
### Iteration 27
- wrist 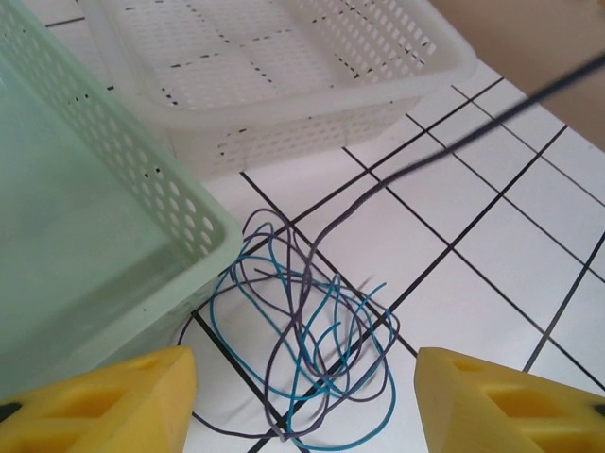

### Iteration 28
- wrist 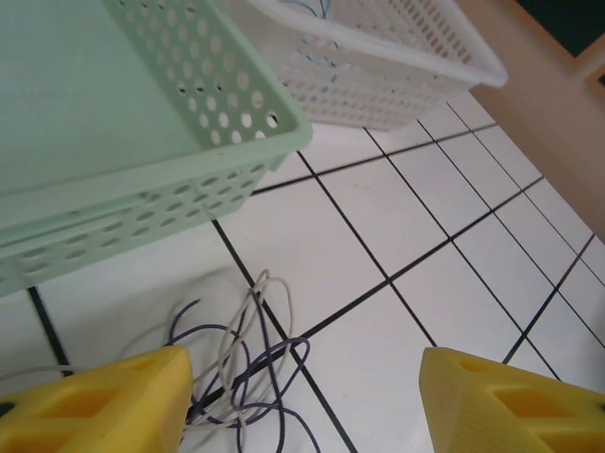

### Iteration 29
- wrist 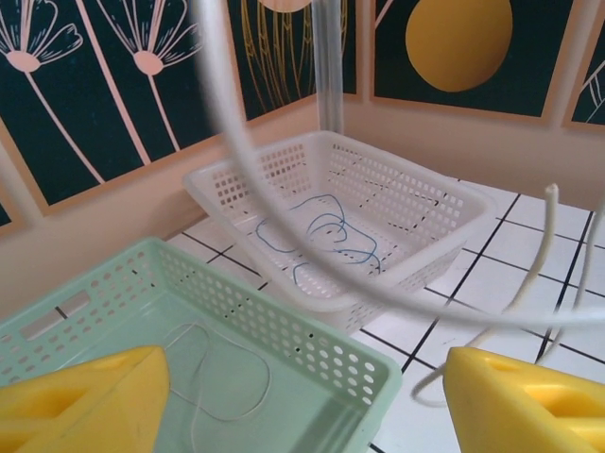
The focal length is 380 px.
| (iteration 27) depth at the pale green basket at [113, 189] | 10.8 inches. |
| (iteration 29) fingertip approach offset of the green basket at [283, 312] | 7.9 inches. |
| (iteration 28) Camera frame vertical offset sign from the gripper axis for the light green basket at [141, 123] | Up. |
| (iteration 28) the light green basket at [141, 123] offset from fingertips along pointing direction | 7.1 inches. |
